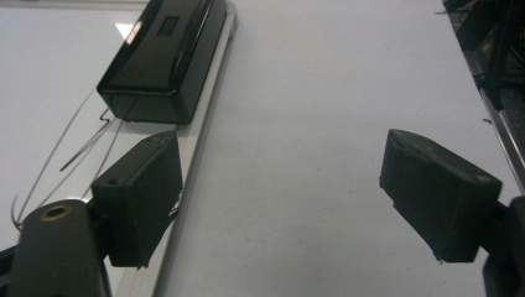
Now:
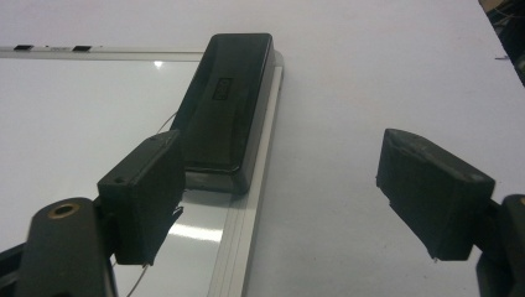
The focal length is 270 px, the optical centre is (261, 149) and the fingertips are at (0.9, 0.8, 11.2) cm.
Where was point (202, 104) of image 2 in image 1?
[146, 39]
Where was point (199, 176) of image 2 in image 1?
[132, 100]
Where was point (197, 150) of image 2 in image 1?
[136, 77]
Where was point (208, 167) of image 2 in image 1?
[143, 91]
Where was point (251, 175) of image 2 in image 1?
[194, 107]
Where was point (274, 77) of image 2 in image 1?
[225, 24]
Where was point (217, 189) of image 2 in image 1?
[157, 121]
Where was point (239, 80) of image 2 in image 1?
[185, 18]
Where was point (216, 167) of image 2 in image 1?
[151, 91]
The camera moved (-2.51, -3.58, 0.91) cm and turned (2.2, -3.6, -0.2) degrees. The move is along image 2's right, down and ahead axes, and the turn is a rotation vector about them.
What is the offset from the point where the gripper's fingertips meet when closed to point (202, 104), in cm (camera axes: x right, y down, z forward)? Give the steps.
Same point in image 1: (146, 39)
Lens distortion: small
Without the rotation = (146, 39) rotated by (-2.2, 3.6, 0.2) degrees = (167, 53)
Parallax in y = 53 - 104 = -51 px
Pixels from centre = 53 - 149 = -96 px
Depth = (focal length × move down - pixels from centre × move ahead) / parallax = (270 × (-3.58) - (-96) × 0.91) / (-51) = (-966.6 - (-87.36)) / (-51) = -879.24 / (-51) = 17.2 cm
Right of the camera = (x - centre x) × depth / focal length = (202 - 261) × 17.2 / 270 = -3.8 cm
Down from the camera = (y - centre y) × depth / focal length = (104 - 149) × 17.2 / 270 = -2.9 cm
From the fingertips = (right, down, depth) - fingertips = (-3.8, -2.9, 17.2) - (0.9, 0.8, 11.2) = (-4.7, -3.7, 6.0) cm
Between the fingers? no
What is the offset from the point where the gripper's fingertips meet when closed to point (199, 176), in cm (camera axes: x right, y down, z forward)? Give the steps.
Same point in image 1: (132, 100)
Lens distortion: small
Without the rotation = (132, 100) rotated by (-2.2, 3.6, 0.2) degrees = (153, 111)
Parallax in y = 111 - 176 = -65 px
Pixels from centre = 111 - 149 = -38 px
Depth = (focal length × move down - pixels from centre × move ahead) / parallax = (270 × (-3.58) - (-38) × 0.91) / (-65) = (-966.6 - (-34.58)) / (-65) = -932.02 / (-65) = 14.3 cm
Right of the camera = (x - centre x) × depth / focal length = (199 - 261) × 14.3 / 270 = -3.3 cm
Down from the camera = (y - centre y) × depth / focal length = (176 - 149) × 14.3 / 270 = 1.4 cm
From the fingertips = (right, down, depth) - fingertips = (-3.3, 1.4, 14.3) - (0.9, 0.8, 11.2) = (-4.2, 0.6, 3.1) cm
Between the fingers? no
